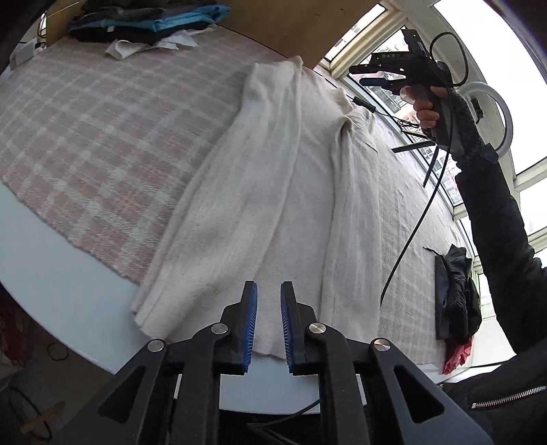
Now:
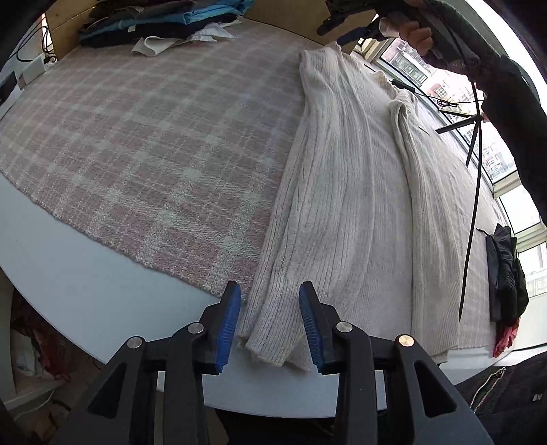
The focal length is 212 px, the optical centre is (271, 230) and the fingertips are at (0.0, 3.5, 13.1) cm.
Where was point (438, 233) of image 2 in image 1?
[360, 247]
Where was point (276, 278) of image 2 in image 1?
[165, 266]
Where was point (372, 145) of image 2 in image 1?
[297, 156]
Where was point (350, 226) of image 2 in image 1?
[248, 230]
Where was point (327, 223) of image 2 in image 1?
[220, 224]
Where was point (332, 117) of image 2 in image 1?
[255, 127]
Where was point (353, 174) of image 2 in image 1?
[263, 182]
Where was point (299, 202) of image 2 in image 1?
[197, 203]
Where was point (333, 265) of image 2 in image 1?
[222, 263]
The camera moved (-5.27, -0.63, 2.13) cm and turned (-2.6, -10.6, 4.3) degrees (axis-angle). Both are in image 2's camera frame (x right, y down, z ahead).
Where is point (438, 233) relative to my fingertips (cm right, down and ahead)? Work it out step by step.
Same point in image 1: (360, 247)
Lens distortion: too large to triangulate
Depth ≈ 19.1 cm
Right of the camera ≈ 19.7 cm
Down from the camera ≈ 0.4 cm
Offset = (right, down, depth) − fingertips = (19.7, 0.4, 19.1) − (0.0, 3.5, 13.1) = (19.7, -3.1, 6.0) cm
Is that point where the fingertips would close? no
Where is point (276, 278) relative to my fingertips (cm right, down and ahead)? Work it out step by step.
Same point in image 1: (165, 266)
Lens distortion: too large to triangulate
Depth ≈ 13.7 cm
Right of the camera = (x − centre x) × depth ÷ focal length = (276 − 271) × 13.7 ÷ 212 = 0.3 cm
Down from the camera = (y − centre y) × depth ÷ focal length = (278 − 230) × 13.7 ÷ 212 = 3.1 cm
Offset = (right, down, depth) − fingertips = (0.3, 3.1, 13.7) − (0.0, 3.5, 13.1) = (0.3, -0.4, 0.6) cm
Is that point where the fingertips would close? maybe
